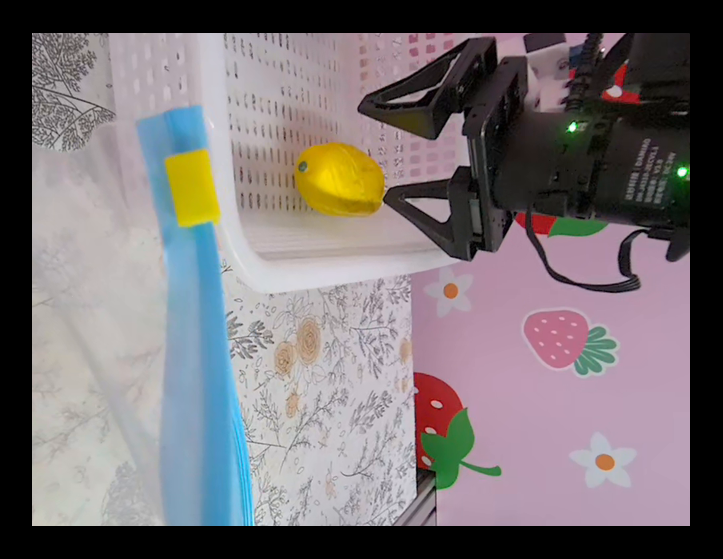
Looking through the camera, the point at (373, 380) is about 58.7 cm away.
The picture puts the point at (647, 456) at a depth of 65.9 cm.
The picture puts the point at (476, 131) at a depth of 35.4 cm.
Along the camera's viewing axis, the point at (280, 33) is 43.0 cm out.
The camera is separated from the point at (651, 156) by 34.0 cm.
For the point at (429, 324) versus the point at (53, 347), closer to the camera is the point at (53, 347).
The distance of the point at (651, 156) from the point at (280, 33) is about 25.9 cm.
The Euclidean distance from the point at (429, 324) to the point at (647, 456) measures 27.4 cm.
